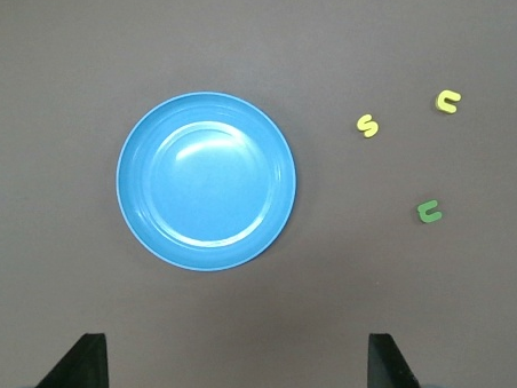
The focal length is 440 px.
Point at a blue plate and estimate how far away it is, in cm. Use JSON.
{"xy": [206, 176], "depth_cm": 50.8}
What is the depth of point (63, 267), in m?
0.518
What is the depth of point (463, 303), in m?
0.518
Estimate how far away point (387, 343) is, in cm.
13.8
